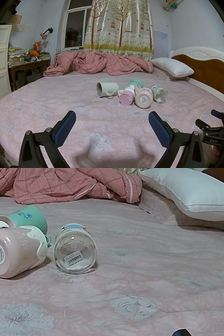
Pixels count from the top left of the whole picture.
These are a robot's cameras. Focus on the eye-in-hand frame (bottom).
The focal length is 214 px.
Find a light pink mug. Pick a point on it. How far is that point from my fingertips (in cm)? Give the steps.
Where the fingertips would meet: pixel (84, 327), depth ≈ 12.9 cm
Light pink mug: pixel (13, 253), depth ≈ 32.7 cm
Forward = object depth - fingertip depth = 32.7 - 12.9 = 19.8 cm
Right of the fingertips ≈ -11.1 cm
Down from the fingertips ≈ -6.1 cm
Total distance = √(forward² + right² + down²) = √(19.8² + (-11.1)² + (-6.1)²) = 23.5 cm
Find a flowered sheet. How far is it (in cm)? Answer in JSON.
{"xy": [82, 312], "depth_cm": 28.5}
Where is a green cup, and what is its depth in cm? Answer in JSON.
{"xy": [29, 218], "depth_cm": 46.1}
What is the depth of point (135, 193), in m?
1.162
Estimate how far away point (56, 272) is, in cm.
39.0
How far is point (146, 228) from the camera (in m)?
0.764
